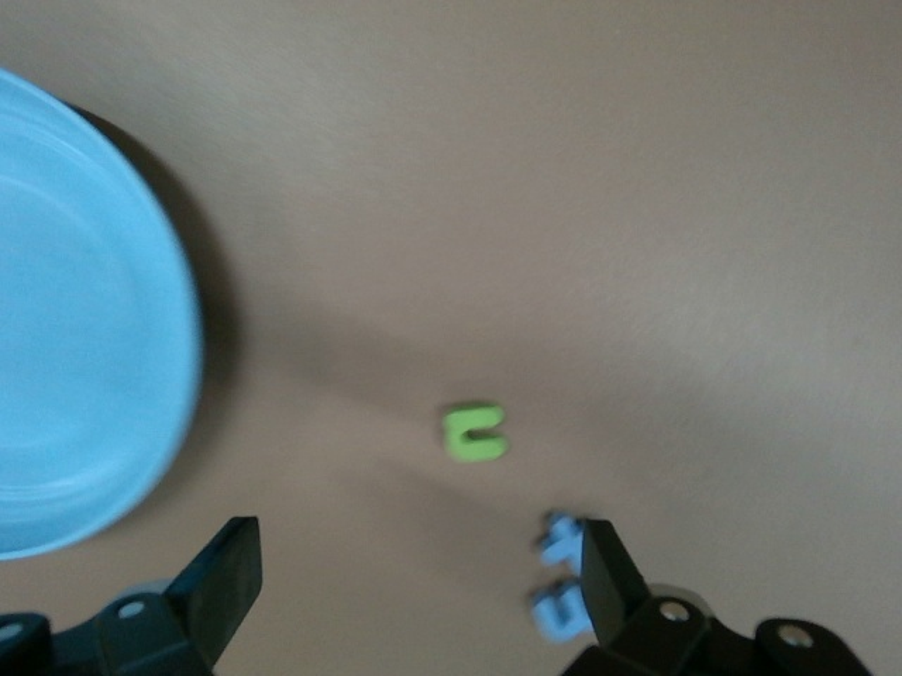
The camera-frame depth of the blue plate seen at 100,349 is 22.8 centimeters.
